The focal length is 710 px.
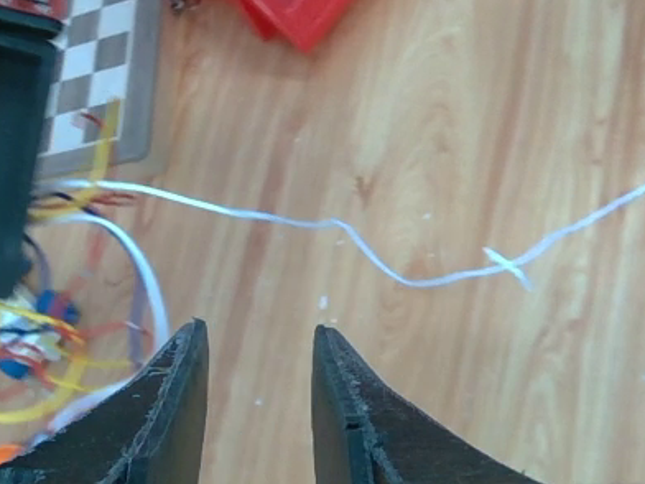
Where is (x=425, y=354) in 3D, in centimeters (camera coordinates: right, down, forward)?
(5.5, 6.2, 39.5)

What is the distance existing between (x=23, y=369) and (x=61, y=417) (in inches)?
1.64

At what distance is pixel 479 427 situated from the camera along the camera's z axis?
372 millimetres

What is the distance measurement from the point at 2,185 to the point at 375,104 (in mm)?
301

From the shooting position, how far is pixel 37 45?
18.3cm

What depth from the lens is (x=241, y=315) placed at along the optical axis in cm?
44.2

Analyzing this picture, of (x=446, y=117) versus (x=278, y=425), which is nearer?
(x=278, y=425)

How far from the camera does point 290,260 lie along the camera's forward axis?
0.444 m

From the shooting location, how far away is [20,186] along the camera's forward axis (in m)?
0.201

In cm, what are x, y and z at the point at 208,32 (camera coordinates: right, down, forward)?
(-8.7, -15.9, 53.8)

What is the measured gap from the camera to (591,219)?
1.285 ft

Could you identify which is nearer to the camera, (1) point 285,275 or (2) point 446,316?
(2) point 446,316

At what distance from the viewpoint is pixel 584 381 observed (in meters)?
0.364

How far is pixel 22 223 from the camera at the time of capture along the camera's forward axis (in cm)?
20.4

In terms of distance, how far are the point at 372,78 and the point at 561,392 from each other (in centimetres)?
22.8

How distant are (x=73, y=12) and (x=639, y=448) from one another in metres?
0.499

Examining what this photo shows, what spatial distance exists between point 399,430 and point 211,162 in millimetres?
417

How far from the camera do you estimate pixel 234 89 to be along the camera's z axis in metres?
0.508

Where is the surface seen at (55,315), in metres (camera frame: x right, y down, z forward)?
(-0.181, 0.050, 0.468)

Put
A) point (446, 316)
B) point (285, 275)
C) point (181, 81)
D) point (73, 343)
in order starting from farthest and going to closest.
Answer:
1. point (181, 81)
2. point (73, 343)
3. point (285, 275)
4. point (446, 316)

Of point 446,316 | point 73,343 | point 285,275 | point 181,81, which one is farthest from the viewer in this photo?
point 181,81

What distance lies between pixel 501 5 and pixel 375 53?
0.082 metres

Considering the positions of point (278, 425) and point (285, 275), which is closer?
point (278, 425)
